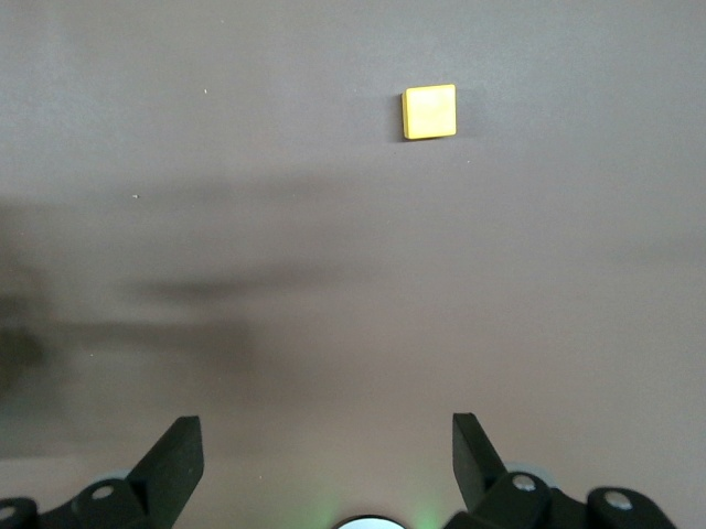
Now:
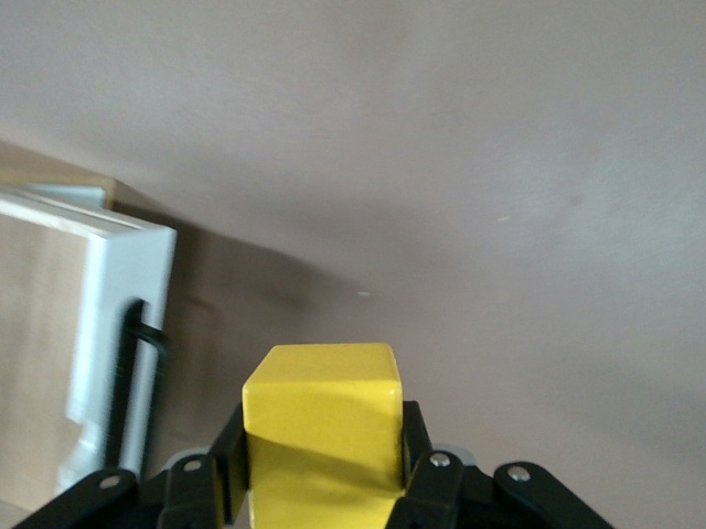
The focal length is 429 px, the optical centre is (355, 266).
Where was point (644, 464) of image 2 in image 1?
[387, 234]
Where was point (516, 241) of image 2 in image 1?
[223, 103]
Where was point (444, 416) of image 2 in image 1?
[239, 262]
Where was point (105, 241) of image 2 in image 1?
out of view
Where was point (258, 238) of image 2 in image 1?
[32, 183]
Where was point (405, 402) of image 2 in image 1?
on the gripper
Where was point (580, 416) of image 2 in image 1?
[330, 218]
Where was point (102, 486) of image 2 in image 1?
on the gripper
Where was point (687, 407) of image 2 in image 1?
[394, 179]
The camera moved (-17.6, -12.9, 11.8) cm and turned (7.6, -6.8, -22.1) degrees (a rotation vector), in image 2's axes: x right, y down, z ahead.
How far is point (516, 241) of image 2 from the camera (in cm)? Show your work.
Match in image 1: (223, 103)
Lens distortion: small
Without the rotation = (223, 103) rotated by (-7.6, 6.8, 22.1) degrees = (336, 141)
Shift in x = 336 - 516 = -180 px
Pixels from centre = 336 - 355 = -19 px
Depth = (focal length * move right - pixels from centre * move ahead) / shift = (429 * (-17.6) - (-19) * 11.8) / (-180) = (-7550.4 - (-224.2)) / (-180) = -7326.2 / (-180) = 40.7 cm
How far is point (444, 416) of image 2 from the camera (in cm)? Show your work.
Match in image 1: (239, 262)
Lens distortion: small
Without the rotation = (239, 262) rotated by (-7.6, 6.8, 22.1) degrees = (290, 284)
Shift in x = 290 - 444 = -154 px
Pixels from centre = 290 - 355 = -65 px
Depth = (focal length * move right - pixels from centre * move ahead) / shift = (429 * (-17.6) - (-65) * 11.8) / (-154) = (-7550.4 - (-767)) / (-154) = -6783.4 / (-154) = 44.0 cm
